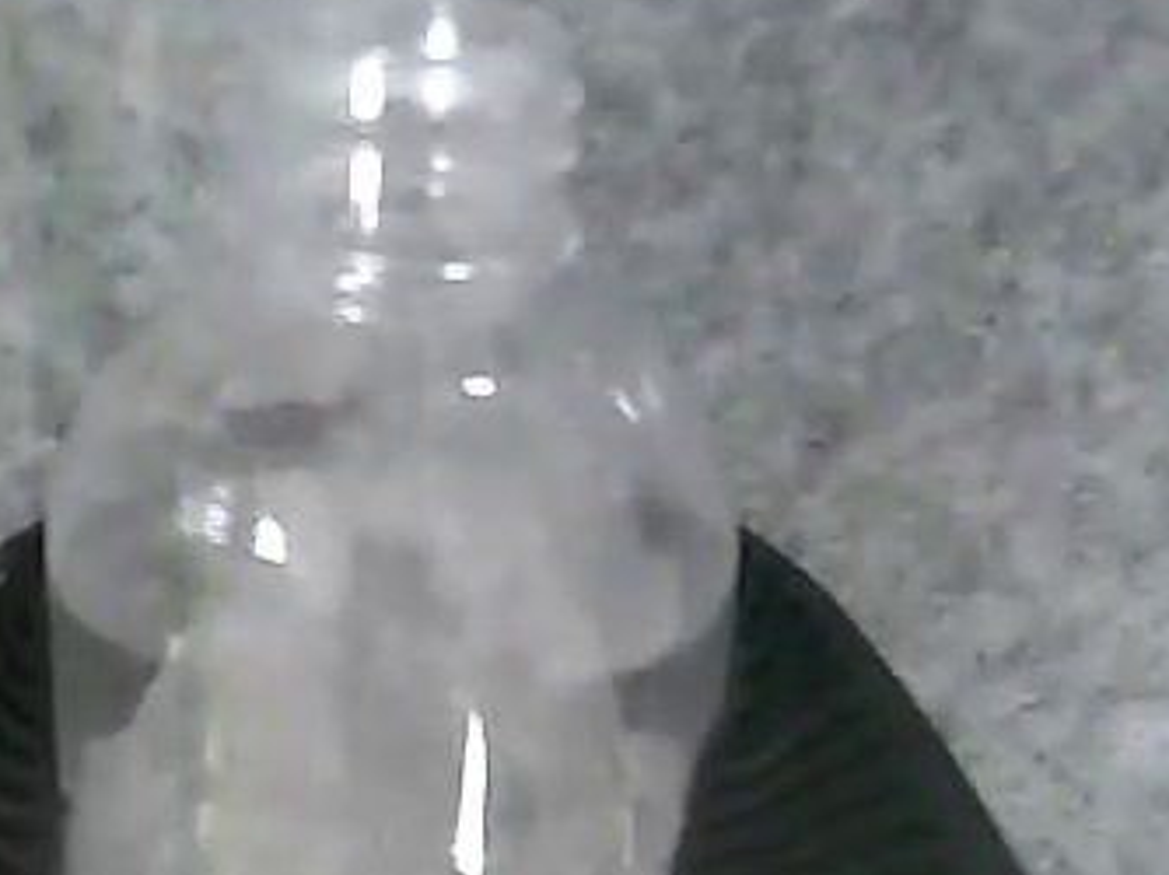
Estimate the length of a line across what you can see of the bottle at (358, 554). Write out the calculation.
Real size ~ 4.8 cm
Endpoints: (54, 554), (733, 554)
Size in pixels = 733 - 54 = 679 px
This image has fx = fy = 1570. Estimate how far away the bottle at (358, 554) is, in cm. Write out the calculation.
Depth = focal length * real size / size in pixels = 1570 * 4.8 / 679 = 11.1 cm
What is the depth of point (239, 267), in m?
0.109
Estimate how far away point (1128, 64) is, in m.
0.110
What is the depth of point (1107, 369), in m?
0.119
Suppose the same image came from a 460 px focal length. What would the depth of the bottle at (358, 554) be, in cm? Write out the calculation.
Depth = focal length * real size / size in pixels = 460 * 4.8 / 679 = 3.3 cm
